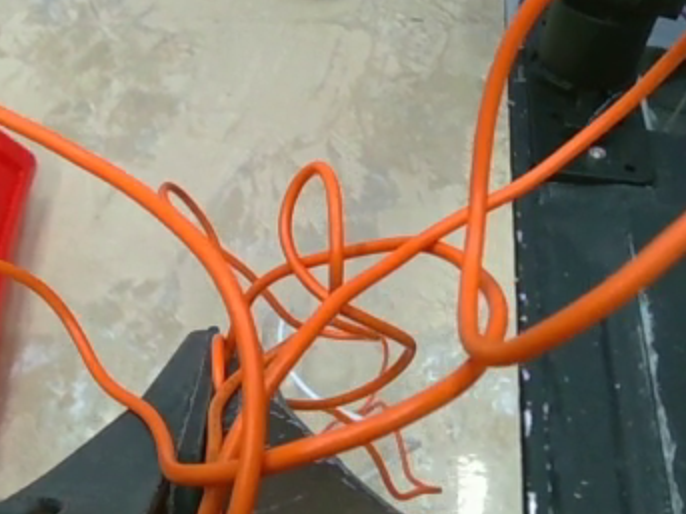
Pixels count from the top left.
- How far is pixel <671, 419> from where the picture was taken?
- 37.9 centimeters.
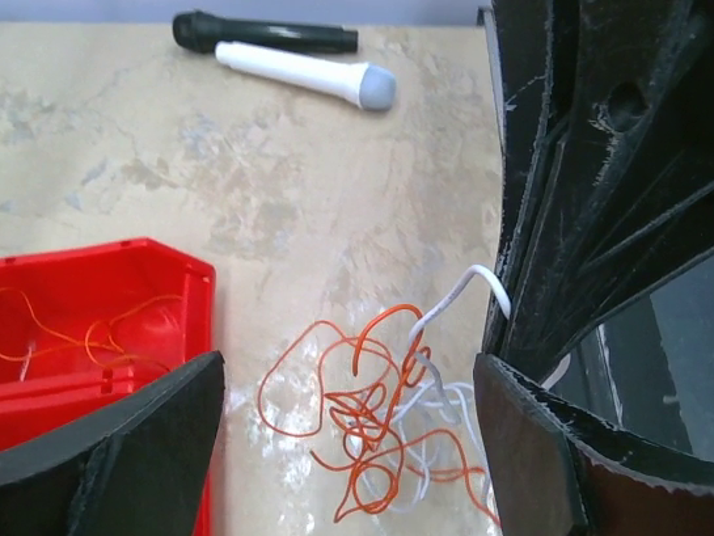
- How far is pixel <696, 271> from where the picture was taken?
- 45.1 centimeters.
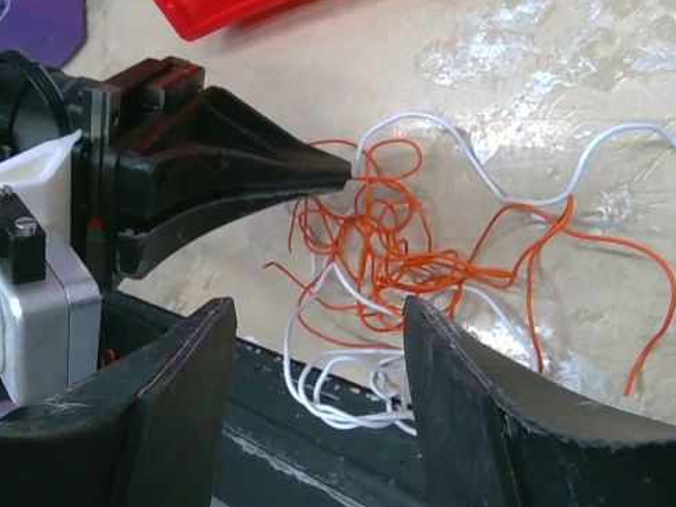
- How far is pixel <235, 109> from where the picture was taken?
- 26.3 centimeters.
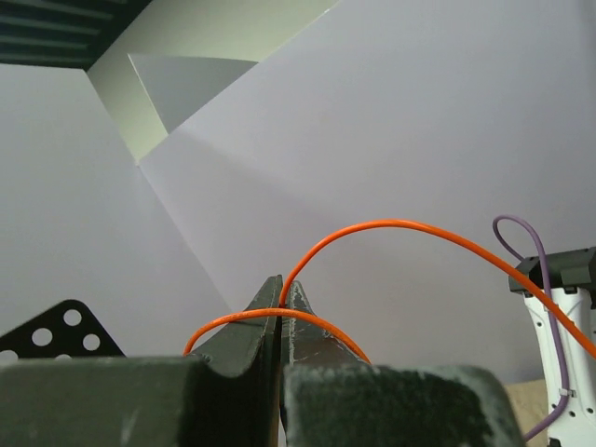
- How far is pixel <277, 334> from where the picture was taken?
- 9.5 centimeters.
